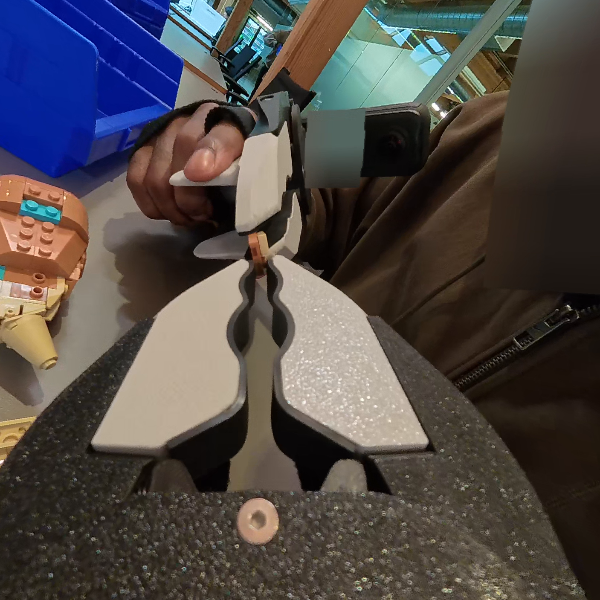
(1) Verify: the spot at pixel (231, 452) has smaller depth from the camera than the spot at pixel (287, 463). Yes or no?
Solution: Yes.
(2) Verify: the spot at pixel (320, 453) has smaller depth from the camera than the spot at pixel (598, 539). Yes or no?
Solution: Yes.
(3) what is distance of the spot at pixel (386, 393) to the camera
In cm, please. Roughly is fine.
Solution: 8 cm.
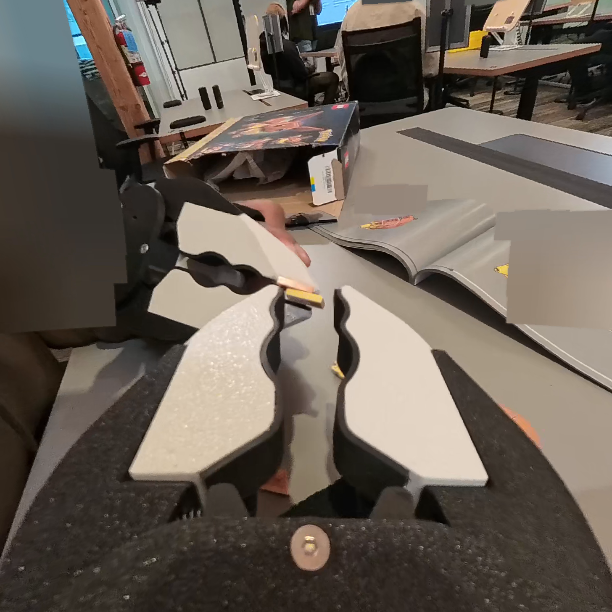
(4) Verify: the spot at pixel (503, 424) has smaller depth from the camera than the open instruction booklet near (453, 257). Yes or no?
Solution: Yes.
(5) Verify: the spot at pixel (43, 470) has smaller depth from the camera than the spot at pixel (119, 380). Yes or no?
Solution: Yes.
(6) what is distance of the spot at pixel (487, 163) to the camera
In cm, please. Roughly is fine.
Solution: 51 cm.
